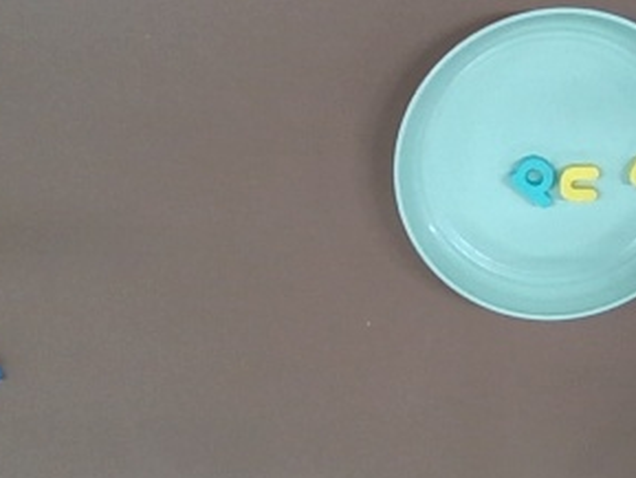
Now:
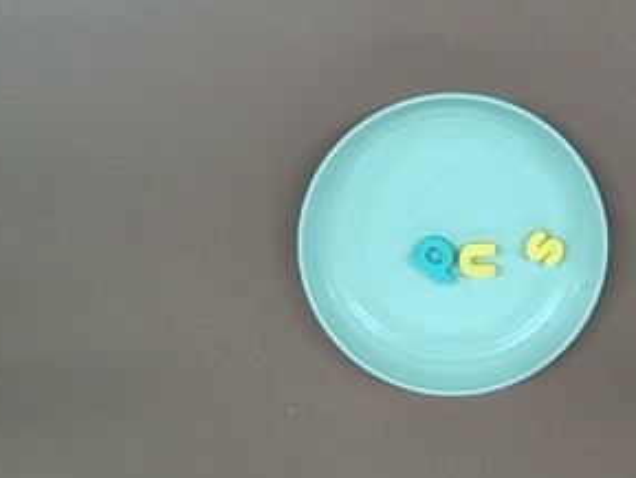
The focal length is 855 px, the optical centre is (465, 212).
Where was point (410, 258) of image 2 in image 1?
[507, 179]
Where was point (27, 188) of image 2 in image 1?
[94, 84]
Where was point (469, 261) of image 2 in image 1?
[569, 184]
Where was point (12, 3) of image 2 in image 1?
out of view
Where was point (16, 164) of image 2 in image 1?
[81, 57]
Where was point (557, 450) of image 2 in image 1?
out of view
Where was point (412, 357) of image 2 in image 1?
[502, 279]
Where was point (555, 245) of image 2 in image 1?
out of view
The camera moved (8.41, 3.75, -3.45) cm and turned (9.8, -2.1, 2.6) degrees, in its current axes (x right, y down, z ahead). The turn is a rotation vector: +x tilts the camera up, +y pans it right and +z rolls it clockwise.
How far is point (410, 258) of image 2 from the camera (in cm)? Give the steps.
Match in image 1: (507, 179)
Lens distortion: small
Without the rotation = (507, 179) rotated by (-9.8, 2.1, -2.6) degrees = (541, 323)
Disparity in x = 541 − 410 = 131 px
Pixels from centre = 541 − 465 = 76 px
Depth = (focal length × move right − pixels from centre × move ahead) ÷ disparity = (855 × 8.41 − 76 × (-3.45)) ÷ 131 = (7190.55 − (-262.2)) ÷ 131 = 7452.75 ÷ 131 = 56.9 cm
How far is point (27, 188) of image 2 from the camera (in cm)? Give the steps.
Match in image 1: (94, 84)
Lens distortion: small
Without the rotation = (94, 84) rotated by (-9.8, 2.1, -2.6) degrees = (132, 248)
Disparity in x = 132 − 27 = 105 px
Pixels from centre = 132 − 465 = -333 px
Depth = (focal length × move right − pixels from centre × move ahead) ÷ disparity = (855 × 8.41 − (-333) × (-3.45)) ÷ 105 = (7190.55 − 1148.85) ÷ 105 = 6041.7 ÷ 105 = 57.5 cm
